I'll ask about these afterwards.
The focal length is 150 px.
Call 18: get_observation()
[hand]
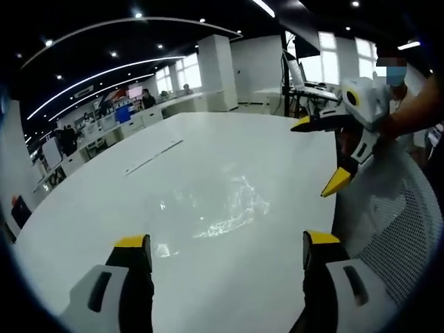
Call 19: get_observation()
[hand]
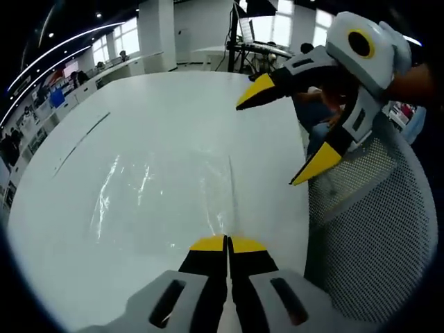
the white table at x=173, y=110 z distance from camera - 13.9 inches
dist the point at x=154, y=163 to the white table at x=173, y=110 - 7.3 inches
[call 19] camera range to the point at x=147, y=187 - 8.0 inches
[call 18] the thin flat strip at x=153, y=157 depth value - 21.1 inches
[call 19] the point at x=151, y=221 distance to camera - 6.8 inches
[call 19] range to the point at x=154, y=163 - 9.3 inches
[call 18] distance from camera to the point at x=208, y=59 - 146.6 inches
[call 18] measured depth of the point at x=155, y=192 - 13.8 inches
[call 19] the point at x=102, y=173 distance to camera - 8.4 inches
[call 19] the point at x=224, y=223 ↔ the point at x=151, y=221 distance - 3.9 inches
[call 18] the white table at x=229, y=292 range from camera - 5.8 inches
